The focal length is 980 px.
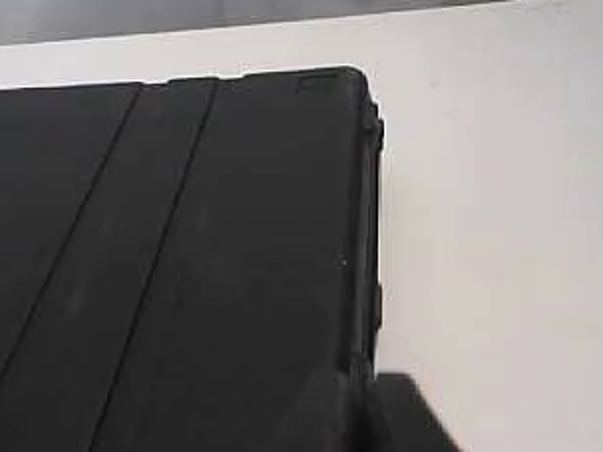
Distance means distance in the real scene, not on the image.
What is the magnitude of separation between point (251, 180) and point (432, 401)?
0.385 ft

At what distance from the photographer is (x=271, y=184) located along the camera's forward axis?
15.97 inches

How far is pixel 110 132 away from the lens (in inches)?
18.06

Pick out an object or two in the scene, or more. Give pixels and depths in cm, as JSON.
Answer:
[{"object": "black carrying case", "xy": [68, 307], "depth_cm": 35.0}]

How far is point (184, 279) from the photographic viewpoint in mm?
356

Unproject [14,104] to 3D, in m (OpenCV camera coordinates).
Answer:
(-0.142, -0.060, 0.496)

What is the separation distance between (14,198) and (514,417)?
221mm

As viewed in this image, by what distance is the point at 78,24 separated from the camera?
87.2cm

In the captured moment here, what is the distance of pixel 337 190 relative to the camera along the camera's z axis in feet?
1.300

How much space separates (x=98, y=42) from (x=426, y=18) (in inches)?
9.01

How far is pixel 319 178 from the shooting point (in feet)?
1.328

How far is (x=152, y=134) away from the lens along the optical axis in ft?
1.487

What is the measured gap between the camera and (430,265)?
441mm

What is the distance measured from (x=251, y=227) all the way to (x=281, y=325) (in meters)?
0.061

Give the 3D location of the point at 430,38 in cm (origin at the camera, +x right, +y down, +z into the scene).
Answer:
(8.5, -12.2, 63.9)

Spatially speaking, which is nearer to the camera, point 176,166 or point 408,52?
point 176,166

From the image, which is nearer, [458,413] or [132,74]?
[458,413]

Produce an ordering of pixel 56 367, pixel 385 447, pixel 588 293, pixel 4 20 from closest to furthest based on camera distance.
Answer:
pixel 385 447
pixel 56 367
pixel 588 293
pixel 4 20
